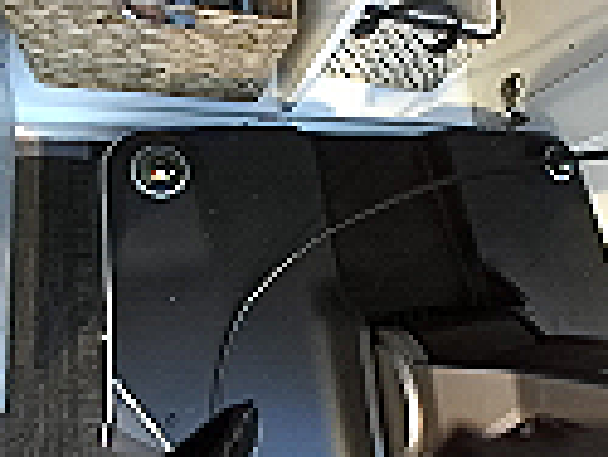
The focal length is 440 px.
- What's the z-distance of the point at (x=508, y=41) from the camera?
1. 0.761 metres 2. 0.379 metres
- 1.
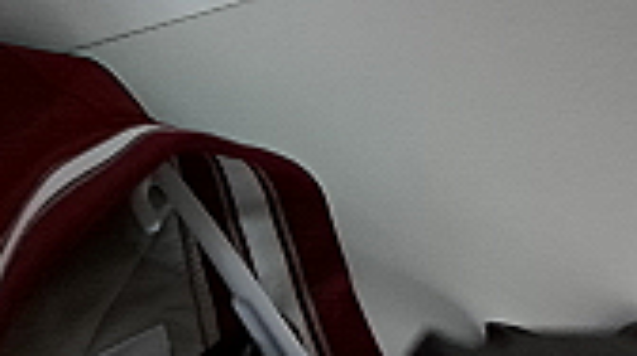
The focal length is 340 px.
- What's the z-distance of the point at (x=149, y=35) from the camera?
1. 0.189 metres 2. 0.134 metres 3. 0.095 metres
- 1.
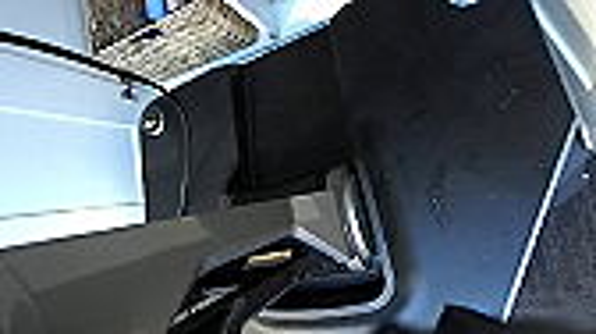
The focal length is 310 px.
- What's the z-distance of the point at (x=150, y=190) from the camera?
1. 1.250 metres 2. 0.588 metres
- 2.
